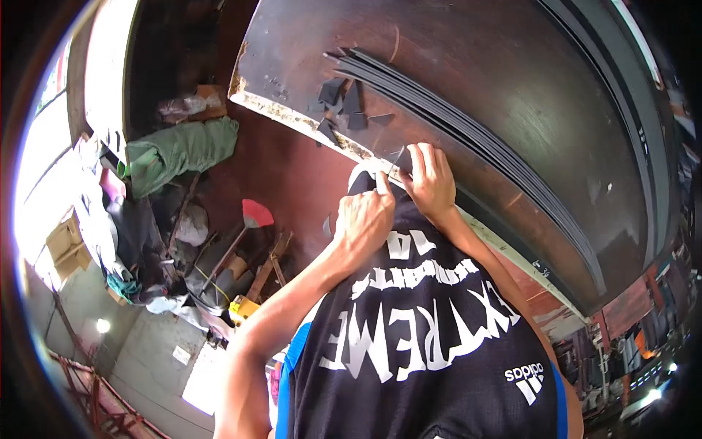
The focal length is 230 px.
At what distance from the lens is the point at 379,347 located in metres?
0.19

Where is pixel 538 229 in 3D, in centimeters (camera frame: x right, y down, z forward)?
(41.4, 2.1, 41.3)

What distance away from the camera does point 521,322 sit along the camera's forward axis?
0.20 m

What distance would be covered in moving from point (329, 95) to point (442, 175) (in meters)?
0.24

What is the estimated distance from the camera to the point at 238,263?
142.4cm

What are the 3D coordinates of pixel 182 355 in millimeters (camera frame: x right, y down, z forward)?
(-2286, 1718, 1745)

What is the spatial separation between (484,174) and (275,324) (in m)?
0.43

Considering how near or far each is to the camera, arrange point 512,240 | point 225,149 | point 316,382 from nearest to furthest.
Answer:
1. point 316,382
2. point 512,240
3. point 225,149

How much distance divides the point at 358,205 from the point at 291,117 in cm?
23.3

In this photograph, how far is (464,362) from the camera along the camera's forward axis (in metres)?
0.16

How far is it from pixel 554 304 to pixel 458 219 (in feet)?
7.58

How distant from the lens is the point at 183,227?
1.69 metres

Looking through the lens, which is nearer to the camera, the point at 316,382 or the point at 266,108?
the point at 316,382

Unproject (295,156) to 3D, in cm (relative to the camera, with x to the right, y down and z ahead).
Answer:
(-46.3, -43.5, 144.7)

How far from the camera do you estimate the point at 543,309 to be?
5.402ft

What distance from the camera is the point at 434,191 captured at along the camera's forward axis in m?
0.35

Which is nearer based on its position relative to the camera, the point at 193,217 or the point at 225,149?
the point at 225,149

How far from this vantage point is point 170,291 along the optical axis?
1.61 metres

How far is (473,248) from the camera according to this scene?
35.2 cm

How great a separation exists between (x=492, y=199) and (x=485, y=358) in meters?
0.33

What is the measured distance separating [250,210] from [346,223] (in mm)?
1550

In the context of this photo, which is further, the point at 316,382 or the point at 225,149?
the point at 225,149

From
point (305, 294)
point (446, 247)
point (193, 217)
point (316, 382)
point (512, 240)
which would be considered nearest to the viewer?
point (316, 382)
